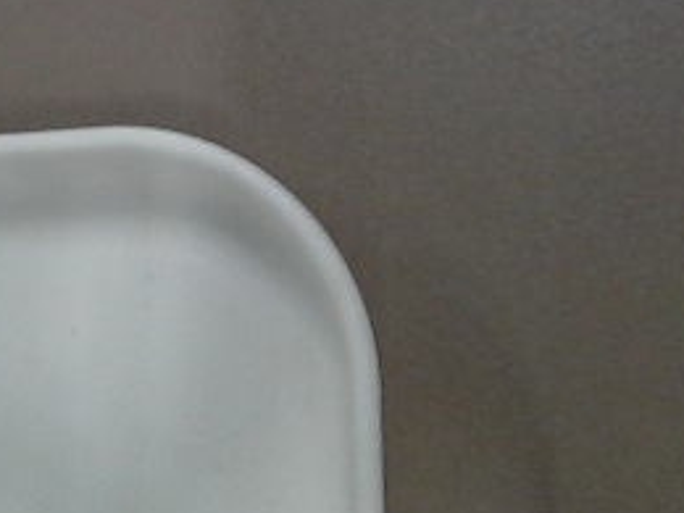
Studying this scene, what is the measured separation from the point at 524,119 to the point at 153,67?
52 millimetres

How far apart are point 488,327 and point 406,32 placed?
4.1 centimetres

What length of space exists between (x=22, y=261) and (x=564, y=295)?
7.5 cm

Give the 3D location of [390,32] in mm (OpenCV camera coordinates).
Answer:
(6, -30, 166)

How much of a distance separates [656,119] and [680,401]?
0.036 metres

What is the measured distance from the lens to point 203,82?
170 mm

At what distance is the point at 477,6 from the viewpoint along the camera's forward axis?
0.164m

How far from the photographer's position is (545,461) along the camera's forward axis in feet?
0.531

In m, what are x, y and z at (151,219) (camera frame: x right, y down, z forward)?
(-0.027, -0.005, 0.168)

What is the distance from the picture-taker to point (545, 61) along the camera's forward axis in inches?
6.39

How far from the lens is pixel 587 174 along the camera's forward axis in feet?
0.529

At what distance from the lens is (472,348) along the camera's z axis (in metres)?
0.164

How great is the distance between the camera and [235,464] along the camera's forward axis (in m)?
0.167

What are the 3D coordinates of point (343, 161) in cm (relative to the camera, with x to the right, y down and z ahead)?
(0.0, -1.3, 16.7)

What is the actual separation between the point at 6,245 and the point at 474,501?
74 mm

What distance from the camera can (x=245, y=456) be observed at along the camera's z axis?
6.56 inches

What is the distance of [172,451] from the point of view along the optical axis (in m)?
0.168
